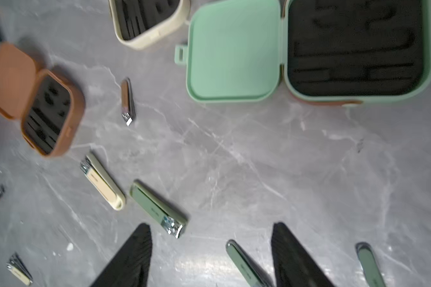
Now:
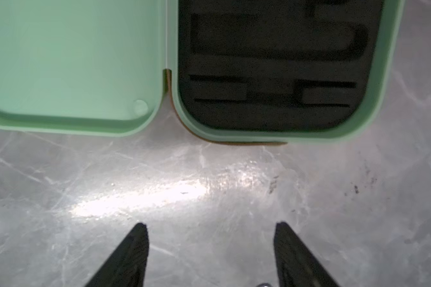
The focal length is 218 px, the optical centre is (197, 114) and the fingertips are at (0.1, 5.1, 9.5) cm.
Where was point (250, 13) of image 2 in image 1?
[329, 34]
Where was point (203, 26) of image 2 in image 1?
[301, 45]
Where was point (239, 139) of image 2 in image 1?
[327, 99]
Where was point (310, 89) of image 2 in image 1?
[376, 70]
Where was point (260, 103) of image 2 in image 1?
[340, 81]
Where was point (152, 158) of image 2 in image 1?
[270, 123]
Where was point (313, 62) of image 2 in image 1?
[375, 53]
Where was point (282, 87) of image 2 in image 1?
[355, 71]
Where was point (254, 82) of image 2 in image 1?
[334, 70]
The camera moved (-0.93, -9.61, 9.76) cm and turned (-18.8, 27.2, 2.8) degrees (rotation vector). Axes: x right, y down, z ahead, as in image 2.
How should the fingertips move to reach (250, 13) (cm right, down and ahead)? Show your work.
In image 1: (329, 34)
Lens distortion: small, but non-square pixels can throw off triangulation
Depth ≈ 10.8 cm
Right of the camera ≈ 2.6 cm
Down from the camera ≈ -4.7 cm
From the fingertips = (right, down, depth) − fingertips = (2.6, -4.7, 10.8) − (0.1, 5.1, 9.5) = (2.5, -9.8, 1.3) cm
Between the fingers? no
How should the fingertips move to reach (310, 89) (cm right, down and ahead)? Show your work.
In image 1: (376, 70)
Lens distortion: small
Corrected for the turn = (376, 70) rotated by (18.8, -27.2, -2.8) degrees = (251, 1)
Disparity in y = 1 − 89 = -88 px
Pixels from centre = 1 − 114 = -113 px
Depth = (focal length × move down − pixels from centre × move ahead) ÷ disparity = (218 × (-9.61) − (-113) × 9.76) ÷ (-88) = (-2094.98 − (-1102.88)) ÷ (-88) = -992.1 ÷ (-88) = 11.3 cm
Right of the camera = (x − centre x) × depth ÷ focal length = (310 − 197) × 11.3 ÷ 218 = 5.9 cm
Down from the camera = (y − centre y) × depth ÷ focal length = (89 − 114) × 11.3 ÷ 218 = -1.3 cm
From the fingertips = (right, down, depth) − fingertips = (5.9, -1.3, 11.3) − (0.1, 5.1, 9.5) = (5.8, -6.4, 1.8) cm
Between the fingers? no
